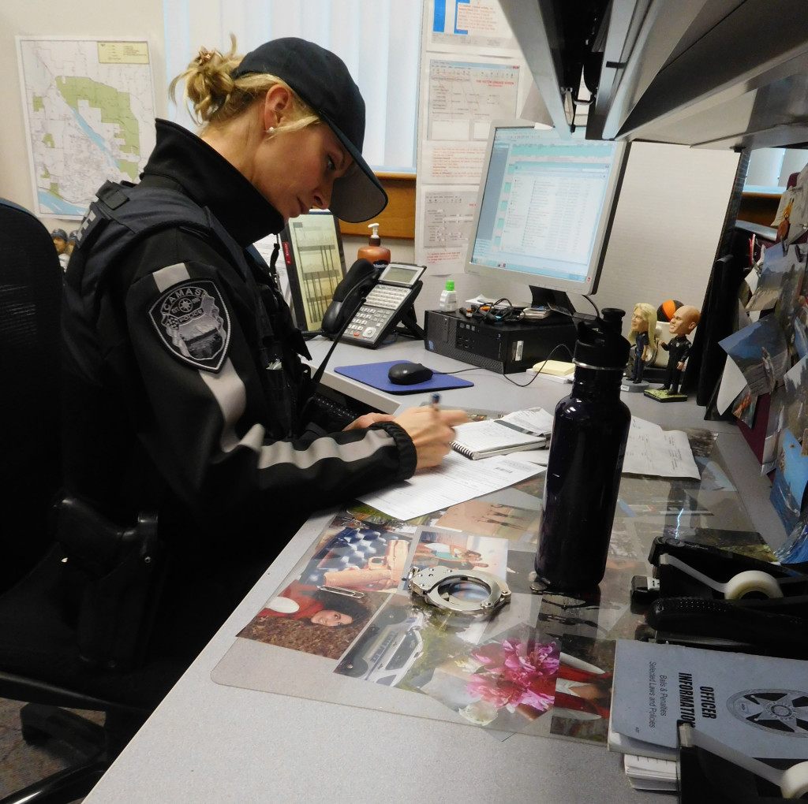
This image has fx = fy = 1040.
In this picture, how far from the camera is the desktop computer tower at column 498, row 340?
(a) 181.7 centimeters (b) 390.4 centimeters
(a) 181.7 centimeters
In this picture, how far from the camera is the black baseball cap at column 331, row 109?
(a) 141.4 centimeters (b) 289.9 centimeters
(a) 141.4 centimeters
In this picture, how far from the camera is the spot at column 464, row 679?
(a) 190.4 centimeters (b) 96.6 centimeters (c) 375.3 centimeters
(b) 96.6 centimeters
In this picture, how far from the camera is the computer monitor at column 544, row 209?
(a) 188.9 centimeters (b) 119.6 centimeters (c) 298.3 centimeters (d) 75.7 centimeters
(a) 188.9 centimeters
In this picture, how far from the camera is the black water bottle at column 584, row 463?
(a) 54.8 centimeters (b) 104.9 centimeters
(b) 104.9 centimeters
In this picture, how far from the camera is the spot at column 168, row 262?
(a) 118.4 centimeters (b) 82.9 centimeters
(a) 118.4 centimeters
